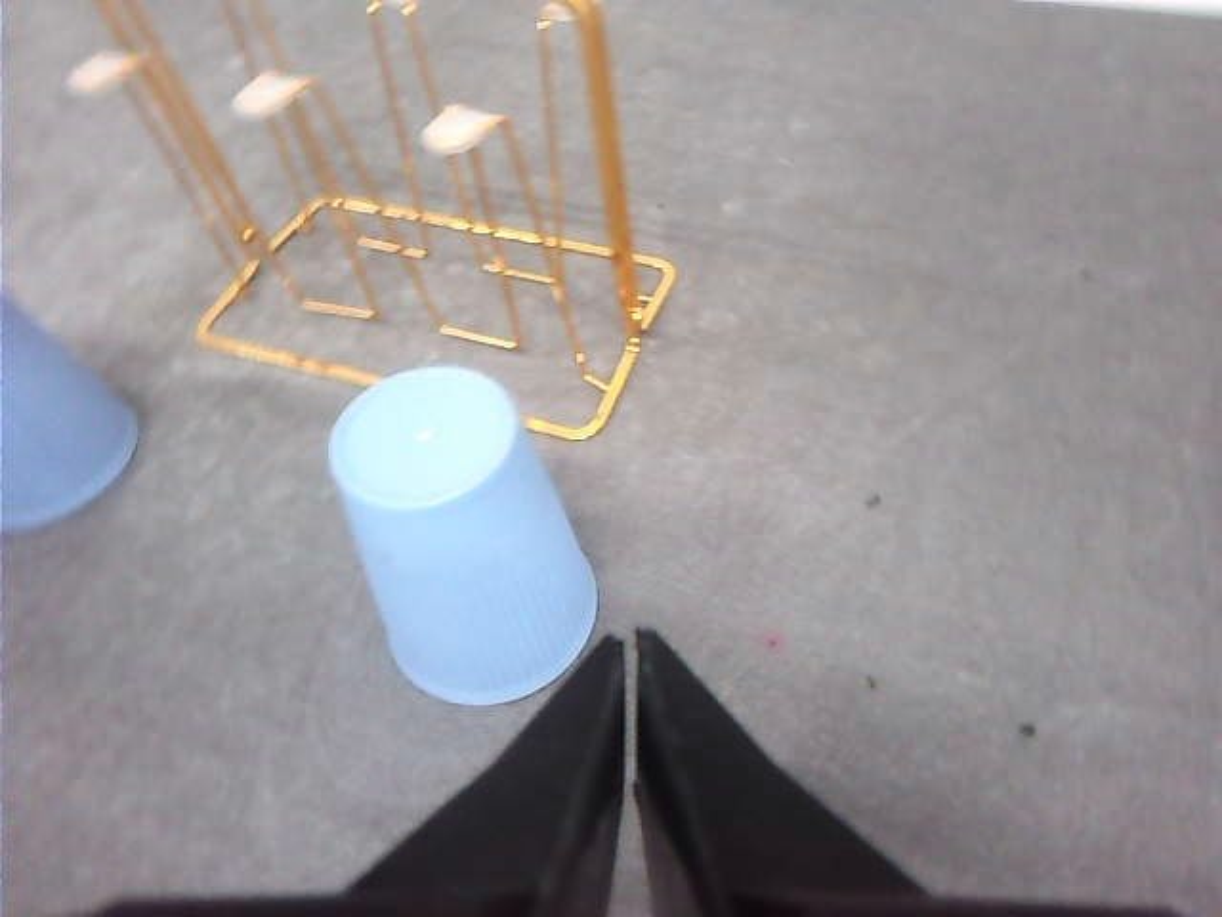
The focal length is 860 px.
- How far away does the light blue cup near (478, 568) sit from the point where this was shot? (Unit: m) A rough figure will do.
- 0.27 meters.
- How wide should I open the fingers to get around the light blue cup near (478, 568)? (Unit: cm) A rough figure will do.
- 7 centimeters.
